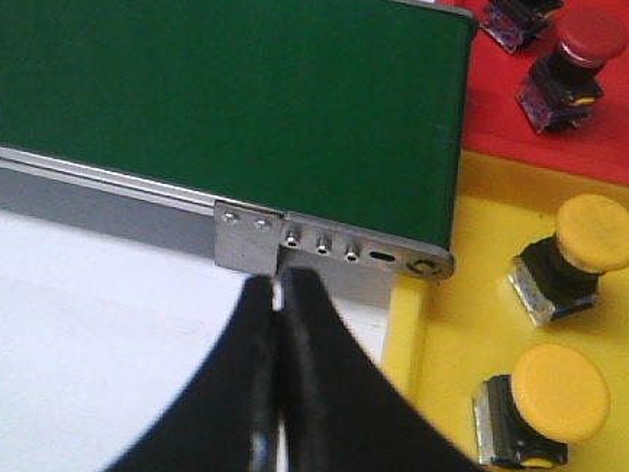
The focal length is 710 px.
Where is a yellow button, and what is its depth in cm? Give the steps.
Position in the image: (560, 388)
Edge pixels: (528, 424), (590, 362)
Span in pixels = √((590 − 528)² + (424 − 362)²) = 88 px
Physical span ≈ 3.6 cm
Distance from the camera = focal length × physical span ÷ span in pixels = 710 × 3.6 ÷ 88 = 29.0 cm
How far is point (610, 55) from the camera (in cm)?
38.8
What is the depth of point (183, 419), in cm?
7.4
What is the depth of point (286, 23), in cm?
39.6
